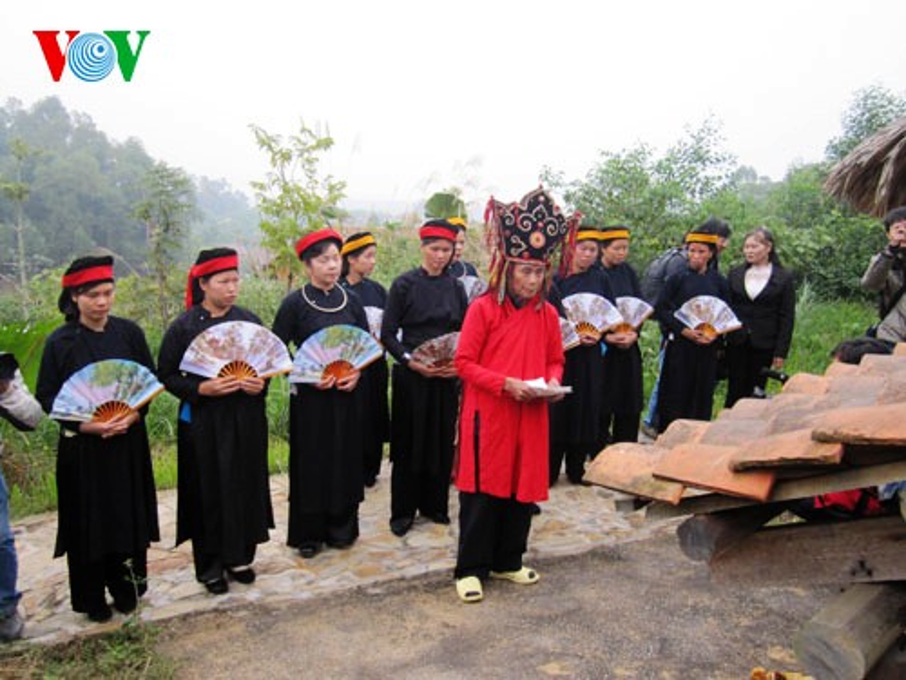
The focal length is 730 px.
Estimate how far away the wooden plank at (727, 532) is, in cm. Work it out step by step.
Edge pixels: (690, 559), (778, 504)
Physical size ~ 31.6 cm
Apparent size = sqrt((778 - 690)**2 + (559 - 504)**2) = 104 px
Depth = focal length * physical size / apparent size = 730 * 31.6 / 104 = 221.8 cm
